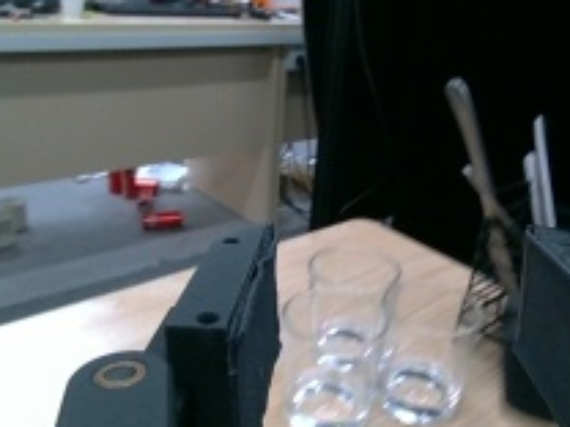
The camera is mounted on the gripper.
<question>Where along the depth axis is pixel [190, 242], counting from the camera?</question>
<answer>Close to 213.0 cm.</answer>
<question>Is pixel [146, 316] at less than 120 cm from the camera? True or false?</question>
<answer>true</answer>
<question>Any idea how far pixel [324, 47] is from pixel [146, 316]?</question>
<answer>126.8 cm</answer>
